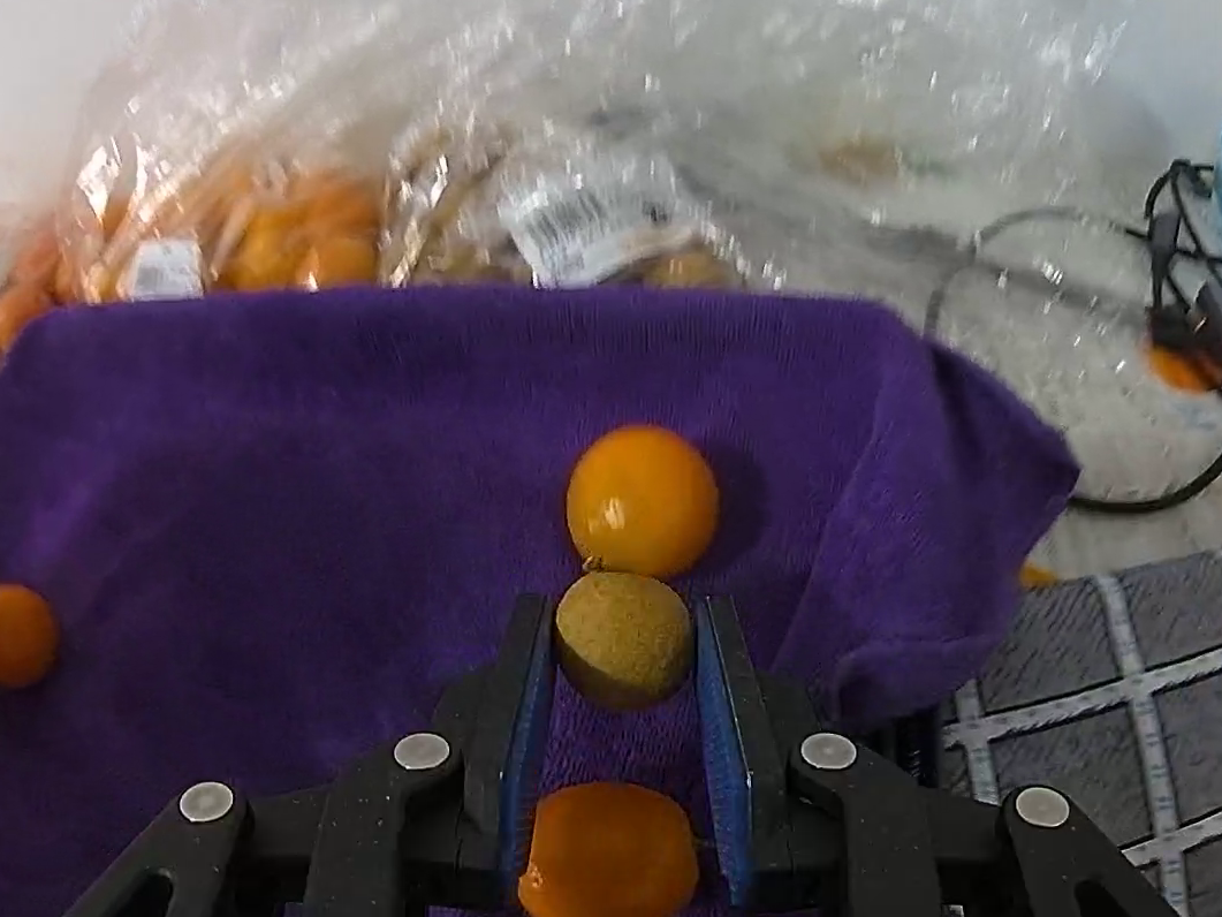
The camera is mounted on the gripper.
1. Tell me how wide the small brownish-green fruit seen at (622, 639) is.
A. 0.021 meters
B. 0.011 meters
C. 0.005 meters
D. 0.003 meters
A. 0.021 meters
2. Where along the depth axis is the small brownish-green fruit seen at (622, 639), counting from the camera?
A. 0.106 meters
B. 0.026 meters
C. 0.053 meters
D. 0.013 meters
A. 0.106 meters
